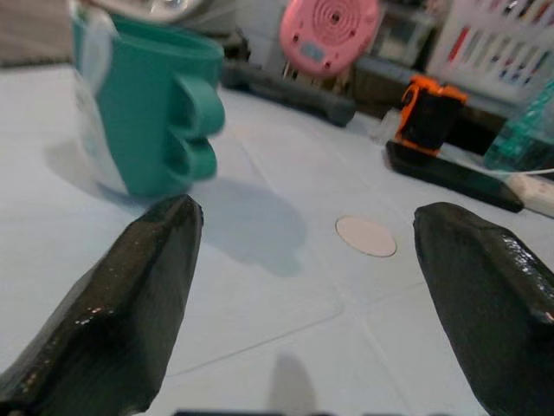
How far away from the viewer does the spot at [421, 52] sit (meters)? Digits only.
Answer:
0.539
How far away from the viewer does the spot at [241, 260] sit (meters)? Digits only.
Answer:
0.198
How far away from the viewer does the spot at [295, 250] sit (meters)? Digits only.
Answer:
0.219
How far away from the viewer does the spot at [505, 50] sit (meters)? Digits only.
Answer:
0.481
